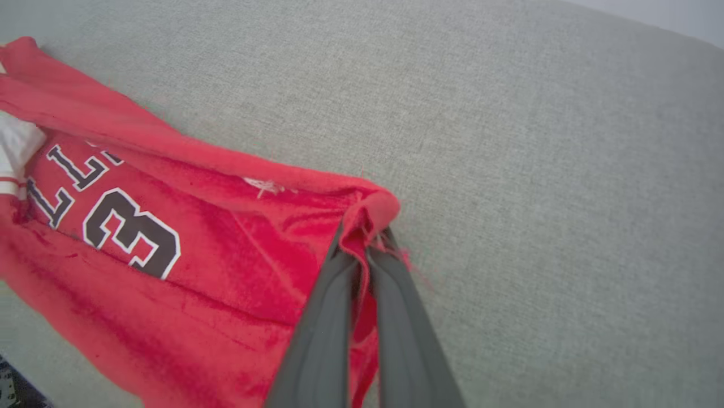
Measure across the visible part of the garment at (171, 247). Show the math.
Real span ≈ 15.2 cm
Edge pixels: (115, 381), (214, 147)
Apparent span = √((214 - 115)² + (381 - 147)²) = 254 px
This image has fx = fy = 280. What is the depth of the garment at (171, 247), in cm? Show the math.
Depth = focal length × real span / apparent span = 280 × 15.2 / 254 = 16.8 cm
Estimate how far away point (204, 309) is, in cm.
16.4
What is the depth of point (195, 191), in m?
0.18
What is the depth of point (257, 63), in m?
0.23
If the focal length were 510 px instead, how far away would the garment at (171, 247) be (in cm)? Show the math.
Depth = focal length × real span / apparent span = 510 × 15.2 / 254 = 30.5 cm
